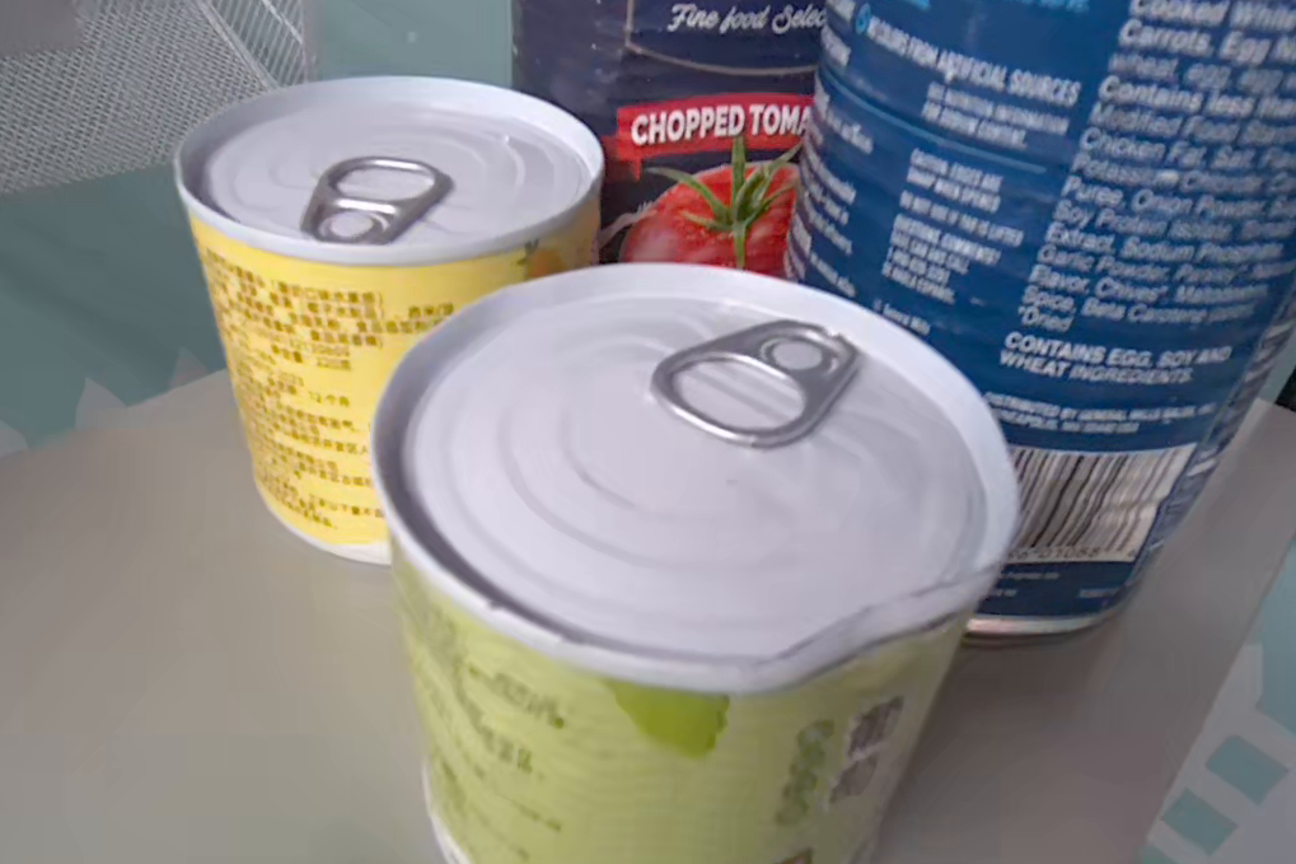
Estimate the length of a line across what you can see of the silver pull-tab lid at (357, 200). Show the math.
Real size ≈ 2.1 cm
Opposite edges: (309, 200), (440, 200)
Apparent size = 440 − 309 = 131 px
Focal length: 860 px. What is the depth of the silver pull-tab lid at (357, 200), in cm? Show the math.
Distance = focal length × real size ÷ apparent size = 860 × 2.1 ÷ 131 = 13.8 cm
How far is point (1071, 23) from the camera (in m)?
0.11
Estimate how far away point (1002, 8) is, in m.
0.11
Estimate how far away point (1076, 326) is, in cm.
12.5
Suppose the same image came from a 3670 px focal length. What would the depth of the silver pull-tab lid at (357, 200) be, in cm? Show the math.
Distance = focal length × real size ÷ apparent size = 3670 × 2.1 ÷ 131 = 58.8 cm
